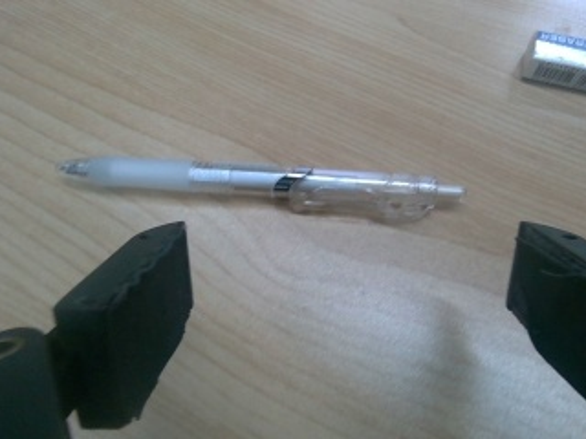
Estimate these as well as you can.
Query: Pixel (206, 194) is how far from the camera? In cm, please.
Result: 15.1
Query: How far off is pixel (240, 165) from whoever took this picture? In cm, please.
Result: 14.5
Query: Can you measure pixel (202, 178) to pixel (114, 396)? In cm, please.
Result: 8.9
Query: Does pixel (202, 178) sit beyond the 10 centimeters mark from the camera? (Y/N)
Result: Y
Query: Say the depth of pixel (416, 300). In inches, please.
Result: 5.0
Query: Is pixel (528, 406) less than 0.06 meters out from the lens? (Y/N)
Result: N
